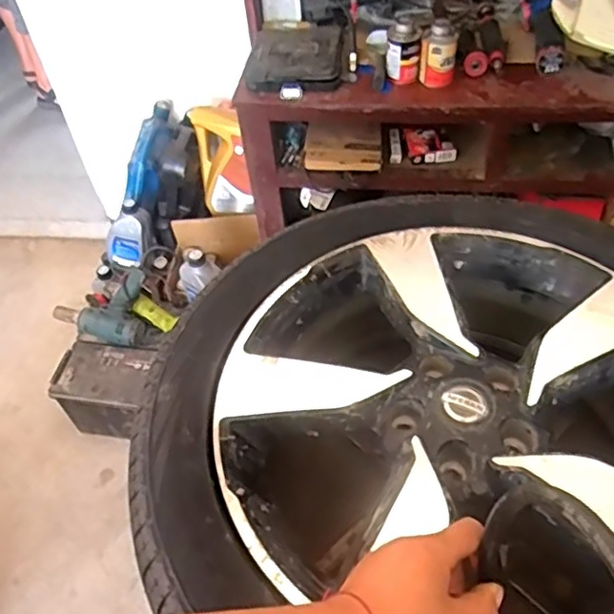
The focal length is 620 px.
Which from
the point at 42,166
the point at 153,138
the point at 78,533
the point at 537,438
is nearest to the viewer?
the point at 537,438

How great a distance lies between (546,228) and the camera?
75.4 cm

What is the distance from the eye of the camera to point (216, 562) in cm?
51.4

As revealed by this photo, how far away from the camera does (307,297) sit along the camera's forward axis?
724 millimetres

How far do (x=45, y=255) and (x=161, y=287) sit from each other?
2.180ft

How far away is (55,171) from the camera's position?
224.2 cm

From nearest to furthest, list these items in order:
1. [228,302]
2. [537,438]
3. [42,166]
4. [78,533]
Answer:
1. [537,438]
2. [228,302]
3. [78,533]
4. [42,166]

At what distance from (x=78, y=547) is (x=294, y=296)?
1.129 m

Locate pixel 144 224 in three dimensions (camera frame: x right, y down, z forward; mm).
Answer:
(-430, -218, 1630)

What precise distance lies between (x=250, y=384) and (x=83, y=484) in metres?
1.081

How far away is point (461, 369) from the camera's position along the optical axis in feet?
2.096

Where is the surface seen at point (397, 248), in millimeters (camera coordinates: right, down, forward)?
(108, -70, 736)

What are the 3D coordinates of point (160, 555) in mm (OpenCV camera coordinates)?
(-125, 211, 524)

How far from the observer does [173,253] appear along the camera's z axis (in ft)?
5.837

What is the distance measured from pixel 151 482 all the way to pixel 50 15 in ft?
5.353

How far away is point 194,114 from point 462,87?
2.388 ft

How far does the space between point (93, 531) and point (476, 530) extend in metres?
1.311

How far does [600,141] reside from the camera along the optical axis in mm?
1331

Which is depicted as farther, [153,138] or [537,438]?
[153,138]

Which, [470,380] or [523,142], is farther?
[523,142]

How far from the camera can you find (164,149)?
1.642m

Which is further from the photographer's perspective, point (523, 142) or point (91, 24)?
point (91, 24)

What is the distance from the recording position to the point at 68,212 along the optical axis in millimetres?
2298
